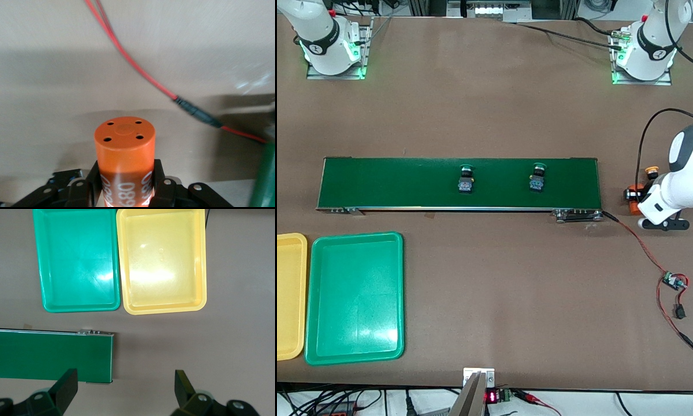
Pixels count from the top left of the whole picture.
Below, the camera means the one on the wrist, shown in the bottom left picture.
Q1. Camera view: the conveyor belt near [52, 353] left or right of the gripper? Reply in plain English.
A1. Pretty sure it's left.

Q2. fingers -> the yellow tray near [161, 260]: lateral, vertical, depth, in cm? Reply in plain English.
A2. About 9 centimetres right, 18 centimetres up and 40 centimetres forward.

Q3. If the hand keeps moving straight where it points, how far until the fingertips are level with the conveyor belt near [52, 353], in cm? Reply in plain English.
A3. 34 centimetres from the fingertips.

